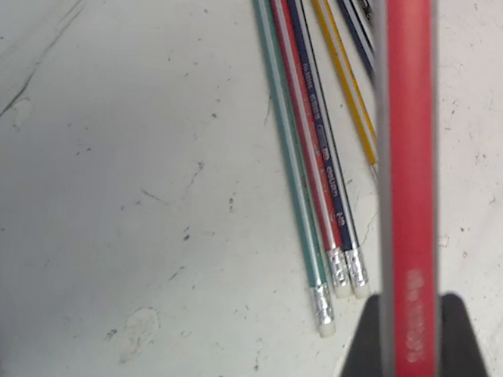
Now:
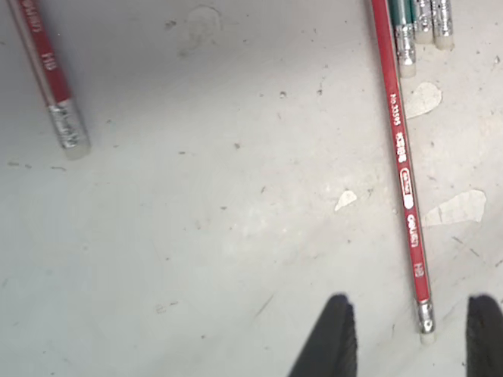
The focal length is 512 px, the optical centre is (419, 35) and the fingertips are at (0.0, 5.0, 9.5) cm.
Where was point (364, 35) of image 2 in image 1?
[292, 300]
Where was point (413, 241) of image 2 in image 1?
out of view
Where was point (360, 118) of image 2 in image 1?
out of view
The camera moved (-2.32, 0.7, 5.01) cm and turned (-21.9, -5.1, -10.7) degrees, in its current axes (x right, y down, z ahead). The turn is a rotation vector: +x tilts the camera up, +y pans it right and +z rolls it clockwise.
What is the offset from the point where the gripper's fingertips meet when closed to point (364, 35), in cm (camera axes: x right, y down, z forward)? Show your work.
In image 1: (292, 300)
Lens distortion: small
Without the rotation = (292, 300) rotated by (21.9, 5.1, 10.7) degrees = (326, 62)
Parallax in x = 326 - 364 = -38 px
Pixels from centre = 326 - 419 = -93 px
Depth = (focal length * move right - pixels from centre * move ahead) / parallax = (512 * (-2.32) - (-93) * 5.01) / (-38) = (-1187.84 - (-465.93)) / (-38) = -721.91 / (-38) = 19.0 cm
Right of the camera = (x - centre x) * depth / focal length = (364 - 419) * 19.0 / 512 = -2.0 cm
Down from the camera = (y - centre y) * depth / focal length = (35 - 35) * 19.0 / 512 = 0.0 cm
From the fingertips = (right, down, depth) - fingertips = (-2.0, 0.0, 19.0) - (0.0, 5.0, 9.5) = (-2.0, -5.0, 9.5) cm
Would the fingertips close on that exact spot? no
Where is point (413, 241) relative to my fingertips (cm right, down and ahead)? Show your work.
In image 1: out of view, so can't triangulate
Depth ≈ 20.5 cm
Right of the camera ≈ -0.2 cm
Down from the camera ≈ 7.7 cm
From the fingertips = (right, down, depth) - fingertips = (-0.2, 7.7, 20.5) - (0.0, 5.0, 9.5) = (-0.2, 2.7, 11.0) cm
Would the fingertips close on that exact spot? no
